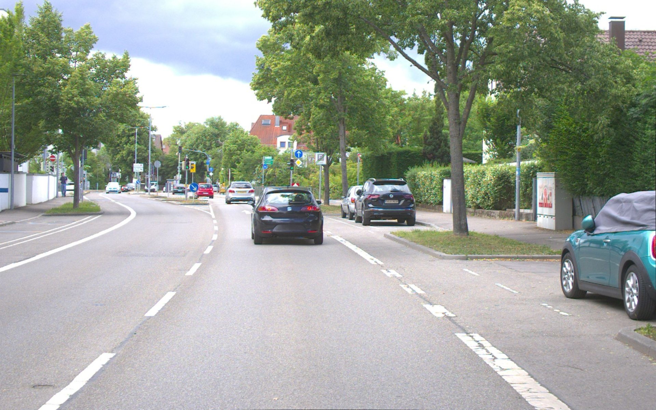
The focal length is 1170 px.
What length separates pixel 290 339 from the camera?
37.7 ft

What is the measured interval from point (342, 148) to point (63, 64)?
15.8 metres

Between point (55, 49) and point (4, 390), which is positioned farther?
point (55, 49)

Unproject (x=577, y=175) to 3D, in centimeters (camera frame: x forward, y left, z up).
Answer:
(3151, -678, 67)

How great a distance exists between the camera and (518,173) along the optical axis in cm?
4048

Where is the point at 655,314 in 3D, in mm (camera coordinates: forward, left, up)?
(12684, -3571, -1220)

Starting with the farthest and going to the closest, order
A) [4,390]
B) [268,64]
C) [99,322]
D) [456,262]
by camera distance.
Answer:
[268,64] → [456,262] → [99,322] → [4,390]

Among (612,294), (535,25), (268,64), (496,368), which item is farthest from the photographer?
(268,64)

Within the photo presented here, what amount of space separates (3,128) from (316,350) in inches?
2117

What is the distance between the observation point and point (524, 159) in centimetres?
4652

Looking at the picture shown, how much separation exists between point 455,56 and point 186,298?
16.8 m

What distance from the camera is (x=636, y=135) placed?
88.9 feet

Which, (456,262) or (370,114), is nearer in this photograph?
(456,262)

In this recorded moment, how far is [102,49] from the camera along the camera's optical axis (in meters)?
54.8

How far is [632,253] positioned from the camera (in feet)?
42.9

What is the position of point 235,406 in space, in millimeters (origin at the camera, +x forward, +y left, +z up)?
(8164, 630, -1421)

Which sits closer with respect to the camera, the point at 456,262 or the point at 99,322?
the point at 99,322

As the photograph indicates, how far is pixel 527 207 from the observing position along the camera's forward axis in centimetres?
3775

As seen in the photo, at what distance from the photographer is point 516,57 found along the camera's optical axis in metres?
26.1

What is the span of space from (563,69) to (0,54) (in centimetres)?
3003

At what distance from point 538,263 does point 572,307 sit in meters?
7.74

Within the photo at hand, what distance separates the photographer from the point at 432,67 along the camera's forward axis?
27.9 metres

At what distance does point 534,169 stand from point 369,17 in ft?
40.6
